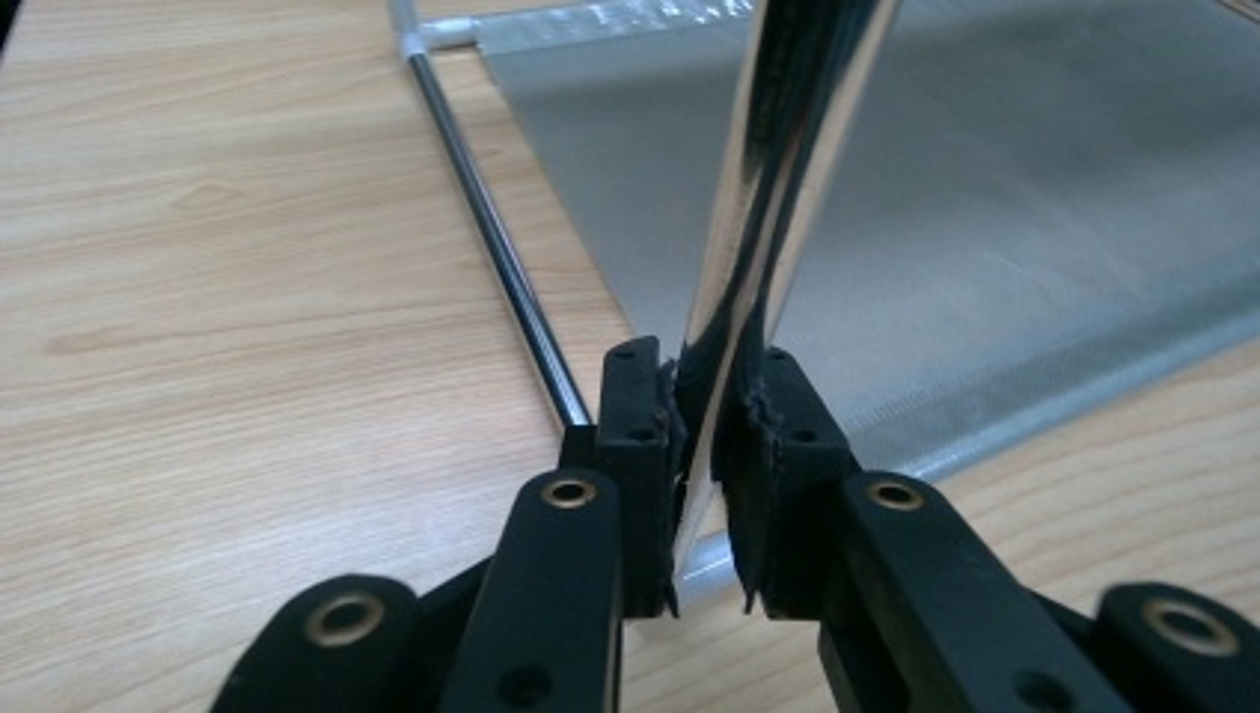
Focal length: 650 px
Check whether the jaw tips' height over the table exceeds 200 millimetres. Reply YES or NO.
NO.

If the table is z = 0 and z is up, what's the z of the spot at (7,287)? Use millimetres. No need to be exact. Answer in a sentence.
Measured up from the table, the spot at (7,287) is at 0 millimetres.

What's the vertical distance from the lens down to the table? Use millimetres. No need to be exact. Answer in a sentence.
The camera is 158 millimetres above the table.

